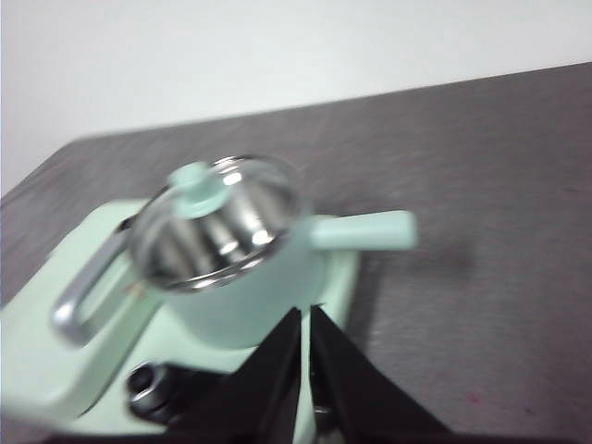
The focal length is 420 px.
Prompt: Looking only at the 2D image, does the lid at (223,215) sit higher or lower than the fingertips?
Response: Higher.

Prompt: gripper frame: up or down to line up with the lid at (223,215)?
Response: Down.

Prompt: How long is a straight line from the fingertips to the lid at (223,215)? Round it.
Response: ~22 cm.

